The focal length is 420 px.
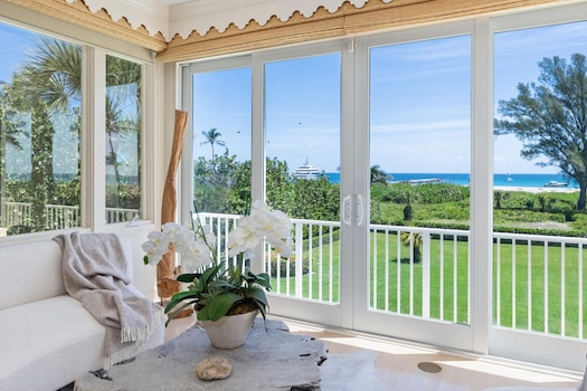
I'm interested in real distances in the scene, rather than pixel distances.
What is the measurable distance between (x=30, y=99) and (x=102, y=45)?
31.0 inches

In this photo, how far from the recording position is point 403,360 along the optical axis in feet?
9.24

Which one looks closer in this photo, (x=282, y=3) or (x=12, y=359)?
(x=12, y=359)

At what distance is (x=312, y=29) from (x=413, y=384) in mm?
2519

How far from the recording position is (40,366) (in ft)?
6.34

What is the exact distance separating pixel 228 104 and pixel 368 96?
4.33 ft

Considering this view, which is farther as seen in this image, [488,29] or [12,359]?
[488,29]

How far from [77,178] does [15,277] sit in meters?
1.04

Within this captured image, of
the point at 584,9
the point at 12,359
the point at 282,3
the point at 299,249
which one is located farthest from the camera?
the point at 299,249

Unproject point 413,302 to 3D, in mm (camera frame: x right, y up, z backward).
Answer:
(973, -868, -3511)

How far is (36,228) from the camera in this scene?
298cm

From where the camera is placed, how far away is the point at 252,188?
364cm

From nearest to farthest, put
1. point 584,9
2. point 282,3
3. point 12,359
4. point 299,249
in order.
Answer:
point 12,359, point 584,9, point 282,3, point 299,249

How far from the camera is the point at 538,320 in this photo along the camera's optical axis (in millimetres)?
3274

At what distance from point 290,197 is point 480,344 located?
1.75 m

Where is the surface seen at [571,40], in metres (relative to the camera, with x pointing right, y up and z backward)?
(1.72, 0.96, -2.65)

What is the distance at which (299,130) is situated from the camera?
348cm

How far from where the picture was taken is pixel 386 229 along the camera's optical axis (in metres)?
3.32

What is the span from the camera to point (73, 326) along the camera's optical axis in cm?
223

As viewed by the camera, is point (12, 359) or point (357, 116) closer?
point (12, 359)

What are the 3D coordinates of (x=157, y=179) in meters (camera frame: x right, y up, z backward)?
(-1.31, 0.16, -3.97)

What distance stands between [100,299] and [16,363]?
707mm

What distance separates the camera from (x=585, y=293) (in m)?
3.06
